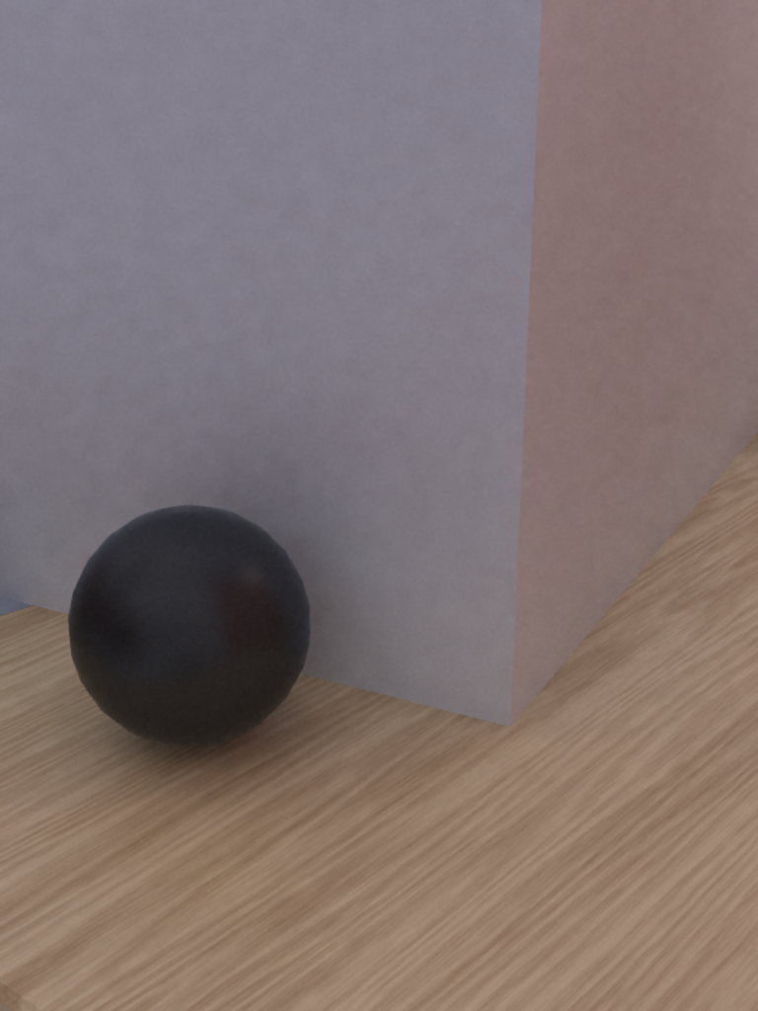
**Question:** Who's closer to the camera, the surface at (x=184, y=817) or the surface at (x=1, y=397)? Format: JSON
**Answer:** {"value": "surface at (x=184, y=817)"}

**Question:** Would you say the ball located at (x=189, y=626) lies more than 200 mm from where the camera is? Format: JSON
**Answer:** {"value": true}

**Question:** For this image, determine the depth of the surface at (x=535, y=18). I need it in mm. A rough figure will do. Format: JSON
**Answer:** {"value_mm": 301}

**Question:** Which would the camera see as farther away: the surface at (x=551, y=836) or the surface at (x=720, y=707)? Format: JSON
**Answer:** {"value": "surface at (x=720, y=707)"}

